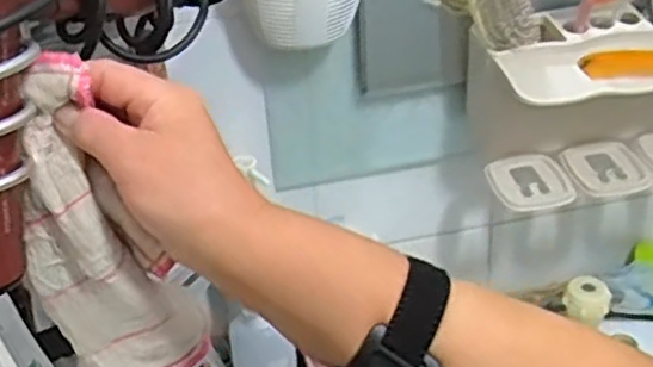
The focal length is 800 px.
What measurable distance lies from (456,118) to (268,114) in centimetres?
19.8

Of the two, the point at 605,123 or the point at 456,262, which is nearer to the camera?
the point at 605,123

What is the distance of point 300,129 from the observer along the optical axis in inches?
31.87

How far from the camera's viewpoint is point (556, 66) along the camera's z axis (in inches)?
28.50

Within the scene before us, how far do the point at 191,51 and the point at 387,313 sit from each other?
1.481ft

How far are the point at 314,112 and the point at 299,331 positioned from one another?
1.442ft

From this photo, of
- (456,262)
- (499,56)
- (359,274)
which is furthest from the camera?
(456,262)

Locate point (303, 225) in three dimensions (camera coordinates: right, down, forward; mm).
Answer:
(-11, 20, 383)

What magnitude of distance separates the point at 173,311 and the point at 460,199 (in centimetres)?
51.0

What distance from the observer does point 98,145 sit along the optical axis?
38.3 cm

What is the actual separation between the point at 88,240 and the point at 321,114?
16.79 inches

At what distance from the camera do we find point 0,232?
14.46 inches

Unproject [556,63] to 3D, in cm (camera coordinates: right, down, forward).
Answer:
(20.0, -10.5, 72.5)

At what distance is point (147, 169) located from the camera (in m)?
0.371

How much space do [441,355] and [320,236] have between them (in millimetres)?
76

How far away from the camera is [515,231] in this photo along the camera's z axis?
941mm

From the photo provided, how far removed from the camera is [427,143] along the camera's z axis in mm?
856

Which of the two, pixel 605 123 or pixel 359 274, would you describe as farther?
pixel 605 123

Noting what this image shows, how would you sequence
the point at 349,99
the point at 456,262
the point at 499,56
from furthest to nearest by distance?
the point at 456,262 > the point at 349,99 > the point at 499,56

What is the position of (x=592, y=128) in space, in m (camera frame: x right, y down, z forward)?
(0.261, -0.056, 0.826)

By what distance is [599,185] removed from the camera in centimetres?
78.1

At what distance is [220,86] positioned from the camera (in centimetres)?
77.7
